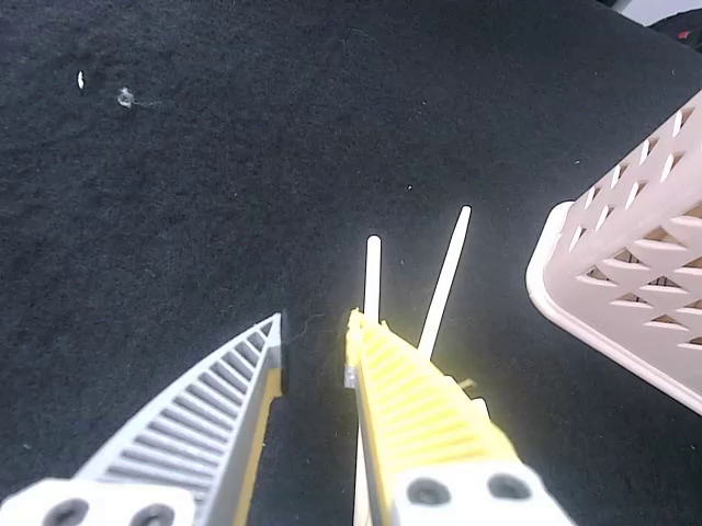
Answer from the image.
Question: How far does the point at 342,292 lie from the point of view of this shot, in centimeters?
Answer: ~20.0 centimeters.

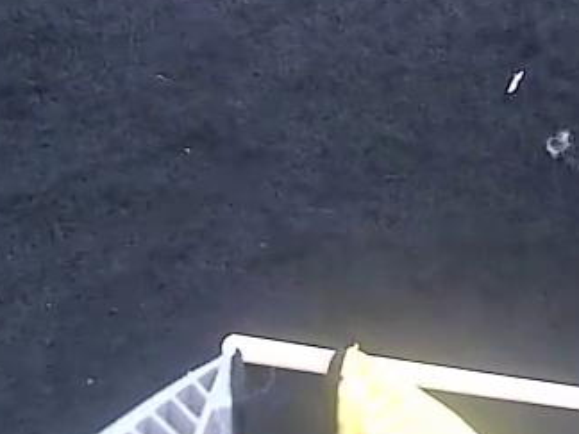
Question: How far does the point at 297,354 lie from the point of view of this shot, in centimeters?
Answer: ~18.2 centimeters.

